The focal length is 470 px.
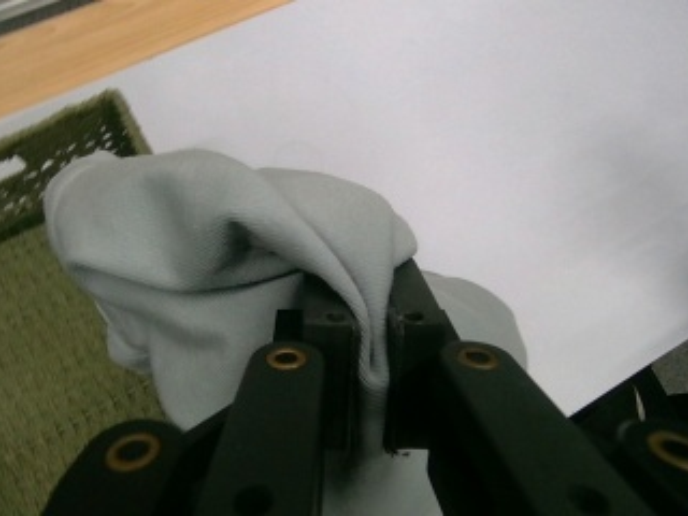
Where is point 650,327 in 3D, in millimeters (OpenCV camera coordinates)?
(304, 70, 486)

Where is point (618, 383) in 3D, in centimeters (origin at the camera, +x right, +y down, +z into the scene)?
(26.3, 12.2, 46.9)

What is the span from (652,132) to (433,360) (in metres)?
0.577

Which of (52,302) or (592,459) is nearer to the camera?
(592,459)

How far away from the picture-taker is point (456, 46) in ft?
1.684

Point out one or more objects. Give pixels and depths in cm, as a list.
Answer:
- cloth [218,248]: 9.8 cm

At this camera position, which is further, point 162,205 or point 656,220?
point 656,220

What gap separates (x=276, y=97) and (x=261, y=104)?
17 mm

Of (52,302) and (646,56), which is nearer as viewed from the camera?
(52,302)

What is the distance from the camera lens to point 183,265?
105 mm

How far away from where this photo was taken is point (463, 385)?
67 millimetres

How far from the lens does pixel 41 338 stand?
1.238ft

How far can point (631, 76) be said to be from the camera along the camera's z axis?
54.4cm

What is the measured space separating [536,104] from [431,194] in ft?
0.532

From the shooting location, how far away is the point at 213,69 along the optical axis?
459 mm

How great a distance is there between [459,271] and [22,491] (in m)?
0.423

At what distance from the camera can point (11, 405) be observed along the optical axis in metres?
0.364

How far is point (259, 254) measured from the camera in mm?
104
